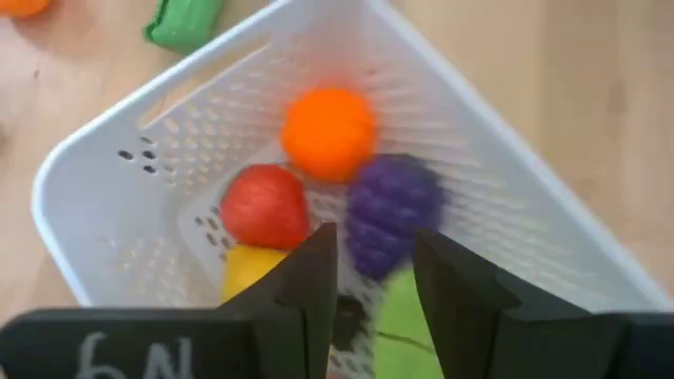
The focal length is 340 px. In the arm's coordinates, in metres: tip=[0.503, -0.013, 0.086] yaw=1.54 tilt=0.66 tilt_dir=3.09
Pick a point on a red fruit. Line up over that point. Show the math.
Red fruit: at (263, 203)
Spot straight below the gripper: (354, 261)
Error right in the image ≈ -0.044 m
Error up in the image ≈ 0.025 m
Image right, in the arm's axes = (cos(yaw), sin(yaw)) = (cos(1.54), sin(1.54)) = (0.031, 1.000)
Image up, in the arm's axes = (-sin(yaw), cos(yaw)) = (-1.000, 0.031)
Move = error right × image right + error up × image up = -0.044 × (0.031, 1.000) + 0.025 × (-1.000, 0.031) = (-0.026, -0.043) m
Goal = tip + move = (0.503, -0.013) + (-0.026, -0.043) = (0.477, -0.056) m
Distance to move = √((-0.026)² + (-0.043)²) = 0.050 m
Lined up before the move (within 0.02 m)? 0.050 ≥ 0.02, so no
